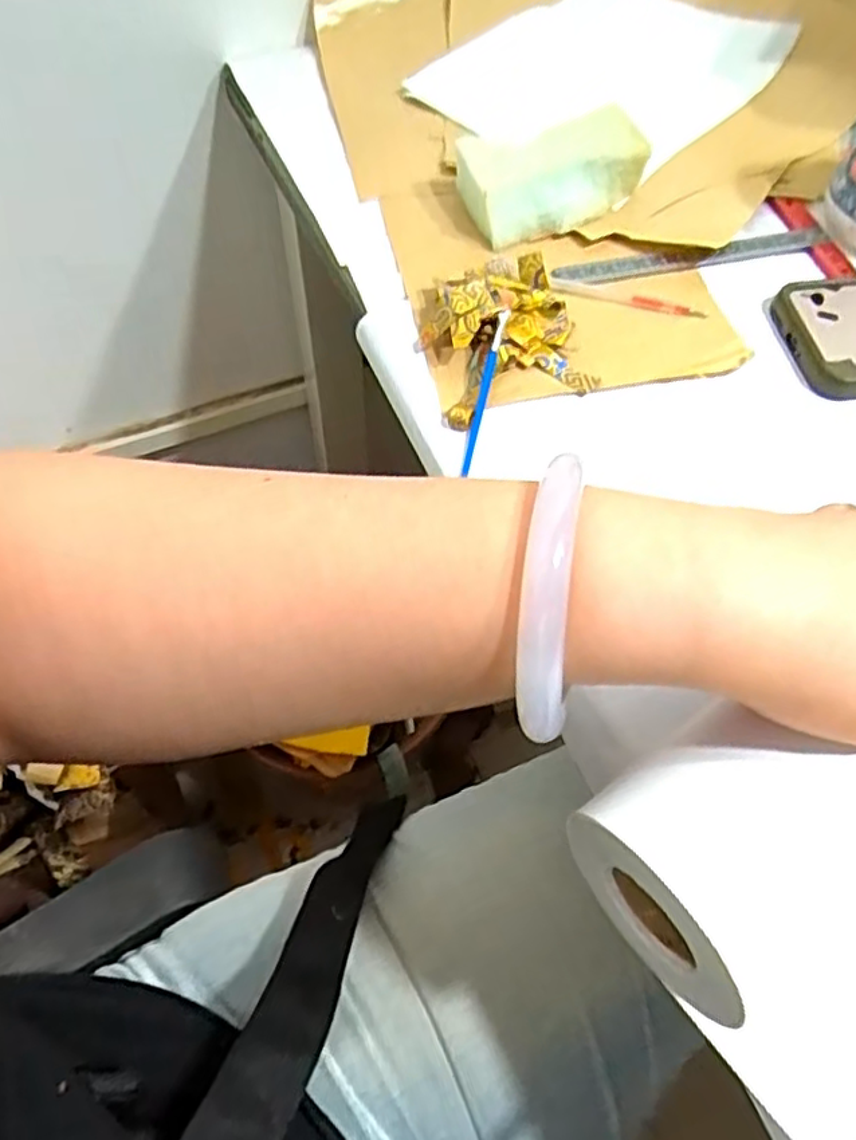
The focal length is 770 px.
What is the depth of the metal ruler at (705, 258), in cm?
44.4
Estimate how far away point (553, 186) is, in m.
0.43
